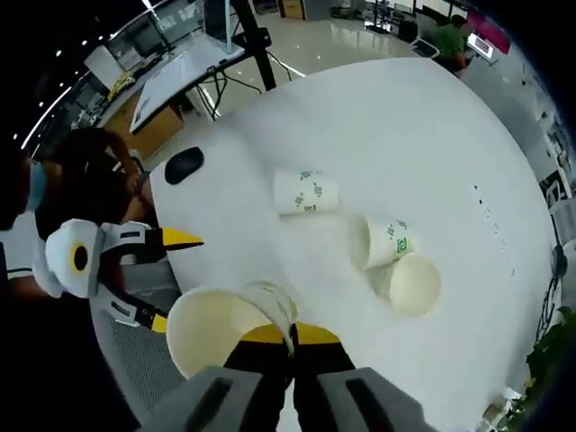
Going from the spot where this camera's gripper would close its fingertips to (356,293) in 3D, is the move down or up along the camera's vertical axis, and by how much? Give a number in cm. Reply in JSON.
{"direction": "down", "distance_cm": 3.8}

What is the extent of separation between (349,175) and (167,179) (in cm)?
35.7

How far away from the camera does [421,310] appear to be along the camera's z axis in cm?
15.4

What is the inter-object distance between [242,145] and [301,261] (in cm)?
25.0

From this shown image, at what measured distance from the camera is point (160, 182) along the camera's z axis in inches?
13.98

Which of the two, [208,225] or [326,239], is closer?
[326,239]

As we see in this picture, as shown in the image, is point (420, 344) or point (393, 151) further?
point (393, 151)

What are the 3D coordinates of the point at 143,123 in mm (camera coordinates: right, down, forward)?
(-282, -207, 243)

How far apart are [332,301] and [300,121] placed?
336 mm

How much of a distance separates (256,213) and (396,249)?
21.2 cm

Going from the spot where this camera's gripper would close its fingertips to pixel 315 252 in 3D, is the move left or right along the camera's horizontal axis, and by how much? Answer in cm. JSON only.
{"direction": "right", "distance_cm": 2.8}

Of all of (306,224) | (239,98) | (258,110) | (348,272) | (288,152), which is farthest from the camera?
(239,98)

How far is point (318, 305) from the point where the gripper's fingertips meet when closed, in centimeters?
14.1

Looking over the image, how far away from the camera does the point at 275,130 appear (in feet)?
1.111

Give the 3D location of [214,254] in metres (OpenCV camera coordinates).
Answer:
(-0.121, 0.040, 0.293)

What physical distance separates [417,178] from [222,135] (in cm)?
40.1

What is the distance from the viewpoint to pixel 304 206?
9.67 inches

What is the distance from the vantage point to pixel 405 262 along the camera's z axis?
0.576 feet

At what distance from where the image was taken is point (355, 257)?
0.263 metres

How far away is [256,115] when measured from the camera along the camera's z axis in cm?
36.0

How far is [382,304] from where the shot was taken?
24.1cm

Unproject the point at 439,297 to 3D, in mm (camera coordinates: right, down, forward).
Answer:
(250, 112, 224)

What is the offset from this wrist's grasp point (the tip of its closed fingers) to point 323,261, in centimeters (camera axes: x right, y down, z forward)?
(3.9, -0.9, 14.0)

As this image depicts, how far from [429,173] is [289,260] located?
1.013ft

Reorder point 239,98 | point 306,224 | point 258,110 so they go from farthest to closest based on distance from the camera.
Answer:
point 239,98 > point 258,110 > point 306,224

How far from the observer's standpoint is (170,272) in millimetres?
306

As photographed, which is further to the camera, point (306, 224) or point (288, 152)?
point (288, 152)
